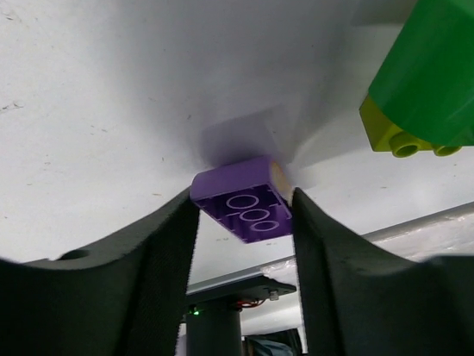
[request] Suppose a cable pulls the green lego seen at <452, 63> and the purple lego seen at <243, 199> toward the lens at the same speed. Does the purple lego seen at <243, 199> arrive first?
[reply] no
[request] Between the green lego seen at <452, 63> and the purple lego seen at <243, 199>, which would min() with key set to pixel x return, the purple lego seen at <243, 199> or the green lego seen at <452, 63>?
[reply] the purple lego
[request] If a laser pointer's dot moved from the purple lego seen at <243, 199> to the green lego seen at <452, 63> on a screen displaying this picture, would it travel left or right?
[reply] right
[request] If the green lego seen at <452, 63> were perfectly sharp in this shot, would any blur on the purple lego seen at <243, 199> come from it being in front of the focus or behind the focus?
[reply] behind the focus
